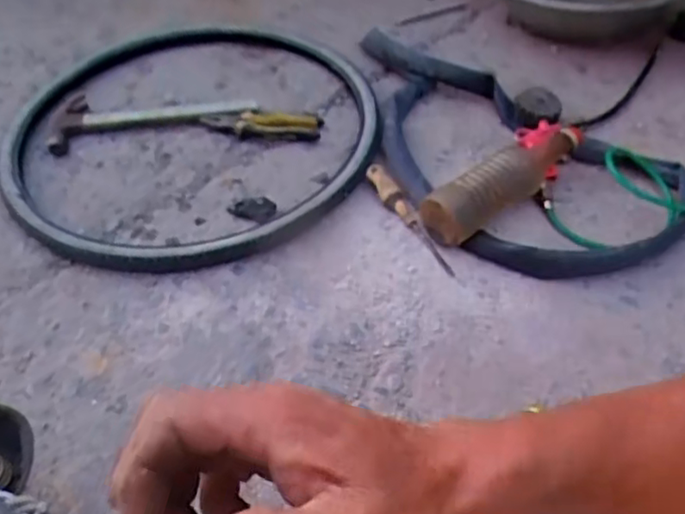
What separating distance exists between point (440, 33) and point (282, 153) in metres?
0.487

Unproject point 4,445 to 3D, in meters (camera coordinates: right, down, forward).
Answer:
(-0.314, 0.175, 0.616)

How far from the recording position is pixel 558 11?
115.3 centimetres

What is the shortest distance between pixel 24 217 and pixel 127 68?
14.21 inches

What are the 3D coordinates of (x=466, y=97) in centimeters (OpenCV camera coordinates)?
(21.1, -27.1, 109.6)

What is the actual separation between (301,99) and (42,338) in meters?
0.590

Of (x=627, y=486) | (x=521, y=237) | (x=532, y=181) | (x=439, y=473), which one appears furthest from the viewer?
(x=532, y=181)

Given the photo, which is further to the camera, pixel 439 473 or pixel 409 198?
pixel 409 198

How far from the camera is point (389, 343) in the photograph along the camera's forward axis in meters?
0.788

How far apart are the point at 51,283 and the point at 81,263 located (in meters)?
0.045

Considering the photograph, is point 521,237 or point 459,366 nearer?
point 459,366

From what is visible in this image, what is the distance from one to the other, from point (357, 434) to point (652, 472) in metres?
0.147

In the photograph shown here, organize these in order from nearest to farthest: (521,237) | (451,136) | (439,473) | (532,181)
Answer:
(439,473), (521,237), (532,181), (451,136)

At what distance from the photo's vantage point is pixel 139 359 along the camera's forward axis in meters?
0.791

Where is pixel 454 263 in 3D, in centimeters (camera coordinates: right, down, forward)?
(15.1, 0.9, 86.5)

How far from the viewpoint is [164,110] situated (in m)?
1.122

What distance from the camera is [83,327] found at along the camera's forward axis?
82.6 cm

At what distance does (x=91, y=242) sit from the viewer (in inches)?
34.99

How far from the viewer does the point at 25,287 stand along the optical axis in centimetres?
87.6

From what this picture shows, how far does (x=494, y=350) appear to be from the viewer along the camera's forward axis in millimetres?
768

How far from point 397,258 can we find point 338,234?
0.295 ft

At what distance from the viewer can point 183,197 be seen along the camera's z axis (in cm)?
97.8

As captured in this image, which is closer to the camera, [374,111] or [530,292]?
[530,292]
